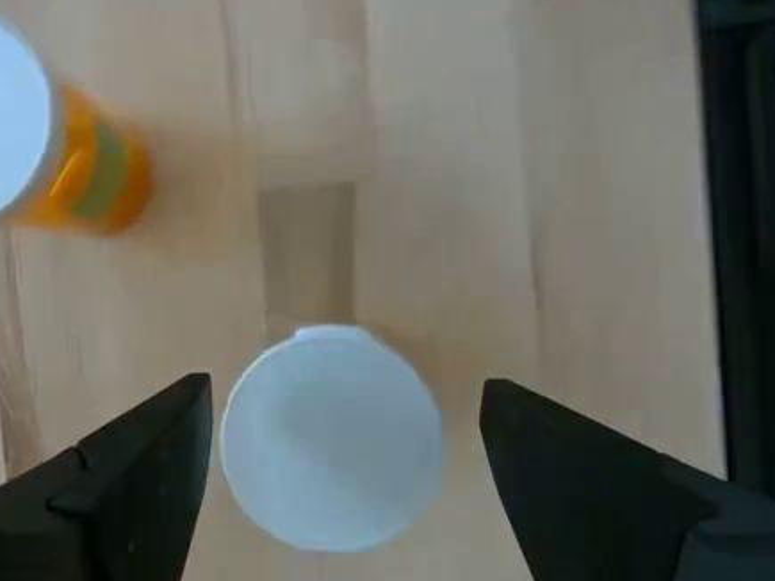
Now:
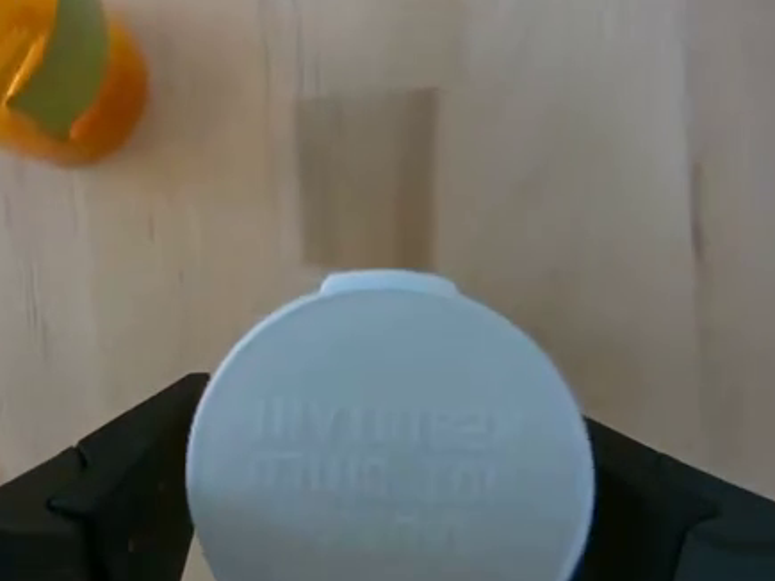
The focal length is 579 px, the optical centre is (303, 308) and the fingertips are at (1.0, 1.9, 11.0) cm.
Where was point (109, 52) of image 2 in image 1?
[128, 161]
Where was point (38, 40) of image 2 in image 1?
[79, 150]
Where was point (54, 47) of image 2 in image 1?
[96, 166]
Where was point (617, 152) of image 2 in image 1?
[480, 223]
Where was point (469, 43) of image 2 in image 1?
[380, 147]
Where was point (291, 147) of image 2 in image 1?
[256, 222]
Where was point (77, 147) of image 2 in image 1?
[106, 224]
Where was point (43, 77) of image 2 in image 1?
[93, 190]
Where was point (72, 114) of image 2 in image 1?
[105, 208]
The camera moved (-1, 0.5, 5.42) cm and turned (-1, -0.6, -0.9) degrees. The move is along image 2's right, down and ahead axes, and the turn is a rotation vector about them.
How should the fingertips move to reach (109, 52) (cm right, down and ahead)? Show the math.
Match in image 1: (128, 161)
Lens distortion: small
With the camera's turn undone = (128, 161) rotated by (1, 0.6, 0.9) degrees = (136, 148)
Disparity in y = 148 − 52 = 96 px
Pixels from centre = 148 − 308 = -160 px
Depth = (focal length × move down − pixels from centre × move ahead) / disparity = (579 × 0.5 − (-160) × 5.42) / 96 = (289.5 − (-867.2)) / 96 = 1156.7 / 96 = 12.0 cm
Right of the camera = (x − centre x) × depth / focal length = (109 − 303) × 12.0 / 579 = -4.0 cm
Down from the camera = (y − centre y) × depth / focal length = (52 − 308) × 12.0 / 579 = -5.3 cm
From the fingertips = (right, down, depth) − fingertips = (-4.0, -5.3, 12.0) − (1.0, 1.9, 11.0) = (-5.0, -7.2, 1.0) cm
If I closed now, would that point be between the fingertips? no
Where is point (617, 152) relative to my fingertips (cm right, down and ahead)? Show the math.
Match in image 1: (480, 223)
Lens distortion: small
With the camera's turn undone = (480, 223) rotated by (1, 0.6, 0.9) degrees = (489, 215)
Disparity in x = 489 − 617 = -128 px
Pixels from centre = 489 − 303 = 186 px
Depth = (focal length × move right − pixels from centre × move ahead) / disparity = (579 × (-1) − 186 × 5.42) / (-128) = (-579 − 1008.12) / (-128) = -1587.12 / (-128) = 12.4 cm
Right of the camera = (x − centre x) × depth / focal length = (617 − 303) × 12.4 / 579 = 6.7 cm
Down from the camera = (y − centre y) × depth / focal length = (152 − 308) × 12.4 / 579 = -3.3 cm
From the fingertips = (right, down, depth) − fingertips = (6.7, -3.3, 12.4) − (1.0, 1.9, 11.0) = (5.7, -5.2, 1.4) cm
If I closed now, would that point be between the fingertips? no
